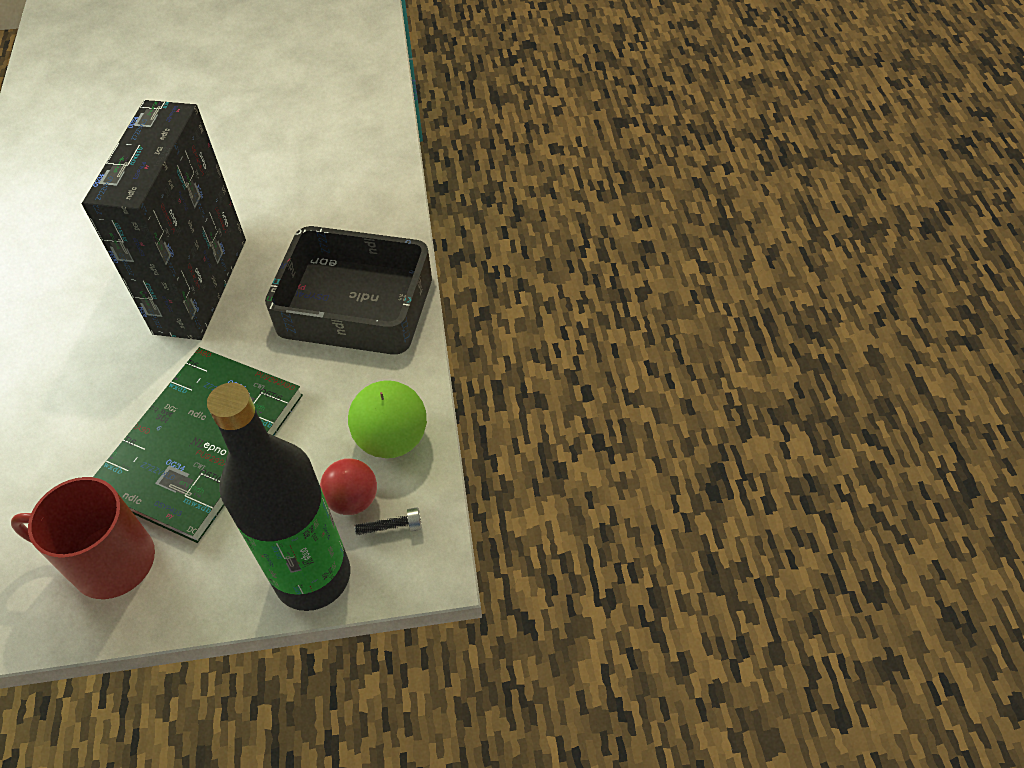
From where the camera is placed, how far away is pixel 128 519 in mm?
866

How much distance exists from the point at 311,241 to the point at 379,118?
277mm

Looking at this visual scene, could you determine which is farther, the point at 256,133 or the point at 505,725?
the point at 505,725

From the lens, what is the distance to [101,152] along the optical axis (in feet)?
4.194

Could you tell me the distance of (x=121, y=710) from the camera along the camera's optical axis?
1.770m

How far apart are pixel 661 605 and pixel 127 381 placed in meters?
1.187

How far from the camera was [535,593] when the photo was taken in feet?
6.194

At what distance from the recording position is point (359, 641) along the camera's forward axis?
1838mm

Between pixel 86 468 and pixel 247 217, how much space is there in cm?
38.8

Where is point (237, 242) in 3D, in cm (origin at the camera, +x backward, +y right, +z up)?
(-114.8, -34.0, 17.5)

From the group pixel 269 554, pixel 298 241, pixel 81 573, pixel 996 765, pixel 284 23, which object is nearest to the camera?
pixel 269 554

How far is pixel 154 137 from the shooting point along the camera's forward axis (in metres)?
0.973

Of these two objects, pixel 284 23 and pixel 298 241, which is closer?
pixel 298 241

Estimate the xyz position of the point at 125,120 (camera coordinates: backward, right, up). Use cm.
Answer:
(-131.7, -54.8, 37.4)

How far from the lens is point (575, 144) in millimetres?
2680

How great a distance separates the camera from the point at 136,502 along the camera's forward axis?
37.00 inches

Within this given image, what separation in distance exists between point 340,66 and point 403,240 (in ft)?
1.415
